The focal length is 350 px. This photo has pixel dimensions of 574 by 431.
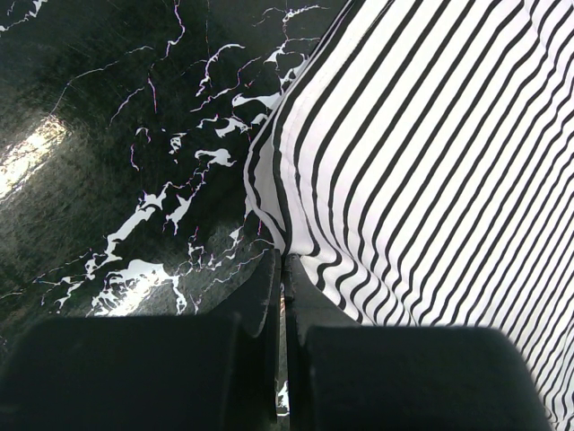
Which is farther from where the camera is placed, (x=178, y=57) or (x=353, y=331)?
(x=178, y=57)

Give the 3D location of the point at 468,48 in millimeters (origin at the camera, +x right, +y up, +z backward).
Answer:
(125, 117, -239)

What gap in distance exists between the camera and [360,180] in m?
0.230

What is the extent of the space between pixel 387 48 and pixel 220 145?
0.117 m

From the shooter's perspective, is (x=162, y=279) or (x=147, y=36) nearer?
(x=147, y=36)

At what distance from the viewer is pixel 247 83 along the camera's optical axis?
0.205m

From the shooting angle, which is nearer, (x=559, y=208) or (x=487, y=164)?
(x=487, y=164)

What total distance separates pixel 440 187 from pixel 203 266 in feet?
0.588

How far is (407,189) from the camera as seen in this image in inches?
9.72

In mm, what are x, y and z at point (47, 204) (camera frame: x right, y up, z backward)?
(-120, 7, -172)

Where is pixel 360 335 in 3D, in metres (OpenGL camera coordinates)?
(0.009, -0.014, -0.042)

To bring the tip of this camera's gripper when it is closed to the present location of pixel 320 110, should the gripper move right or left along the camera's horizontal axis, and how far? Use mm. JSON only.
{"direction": "right", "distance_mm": 21}

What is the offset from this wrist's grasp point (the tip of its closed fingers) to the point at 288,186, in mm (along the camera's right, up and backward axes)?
(2, 38, -52)

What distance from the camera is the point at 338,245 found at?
0.234 metres

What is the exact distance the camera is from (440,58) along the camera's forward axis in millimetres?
230

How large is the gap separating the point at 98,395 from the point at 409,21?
0.247 m

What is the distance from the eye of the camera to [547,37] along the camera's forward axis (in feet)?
0.864

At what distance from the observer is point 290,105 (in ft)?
0.654

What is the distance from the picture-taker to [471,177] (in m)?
0.269

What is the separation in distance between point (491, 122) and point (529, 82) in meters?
0.046

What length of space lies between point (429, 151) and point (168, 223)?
18.1 centimetres

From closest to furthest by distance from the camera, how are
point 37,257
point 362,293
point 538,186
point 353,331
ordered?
point 353,331 < point 37,257 < point 362,293 < point 538,186

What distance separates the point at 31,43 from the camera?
0.523 feet

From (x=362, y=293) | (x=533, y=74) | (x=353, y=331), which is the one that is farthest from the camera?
(x=533, y=74)

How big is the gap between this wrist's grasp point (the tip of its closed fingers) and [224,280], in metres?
0.081

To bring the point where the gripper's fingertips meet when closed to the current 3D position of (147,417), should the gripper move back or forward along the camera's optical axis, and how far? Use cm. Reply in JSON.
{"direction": "back", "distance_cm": 11.5}

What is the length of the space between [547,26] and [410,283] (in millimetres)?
220
